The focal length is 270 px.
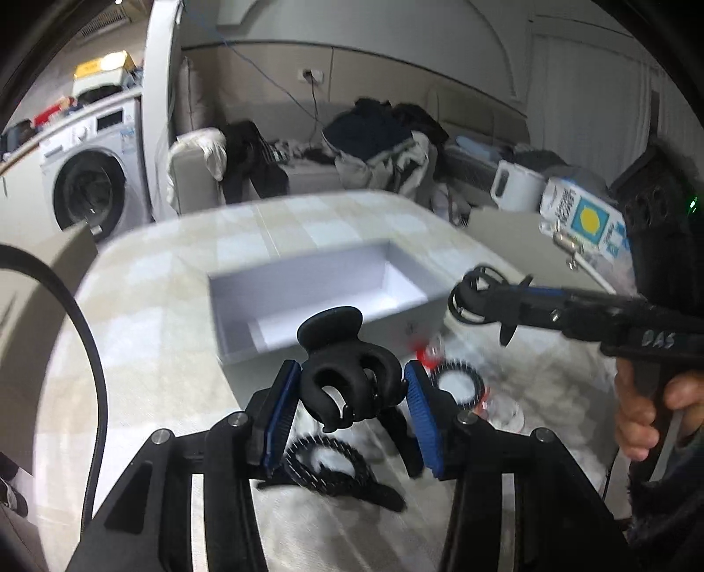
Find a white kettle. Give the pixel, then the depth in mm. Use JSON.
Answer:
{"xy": [515, 185], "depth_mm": 783}

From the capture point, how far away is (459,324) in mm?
275

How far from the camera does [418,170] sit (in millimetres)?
1294

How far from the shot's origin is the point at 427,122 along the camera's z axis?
4.192ft

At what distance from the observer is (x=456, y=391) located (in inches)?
8.21

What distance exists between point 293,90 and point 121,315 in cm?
180.4

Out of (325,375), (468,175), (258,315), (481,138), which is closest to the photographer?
(325,375)

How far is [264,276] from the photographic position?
227 mm

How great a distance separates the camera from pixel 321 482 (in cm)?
12.5

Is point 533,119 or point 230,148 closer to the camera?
point 230,148

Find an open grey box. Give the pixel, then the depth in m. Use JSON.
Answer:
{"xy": [299, 282], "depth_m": 0.249}

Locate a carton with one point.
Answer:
(581, 220)

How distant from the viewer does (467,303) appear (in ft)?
0.474

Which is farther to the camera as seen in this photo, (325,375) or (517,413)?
(517,413)

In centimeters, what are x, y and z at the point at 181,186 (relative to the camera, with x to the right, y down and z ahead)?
(-67.5, -45.1, 84.6)

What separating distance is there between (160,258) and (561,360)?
1.827 feet

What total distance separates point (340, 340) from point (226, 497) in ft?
0.287

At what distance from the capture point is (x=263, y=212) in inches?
18.84

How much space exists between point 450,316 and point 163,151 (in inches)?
52.03

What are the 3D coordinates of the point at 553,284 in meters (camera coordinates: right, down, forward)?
(0.317, -0.024, 0.340)
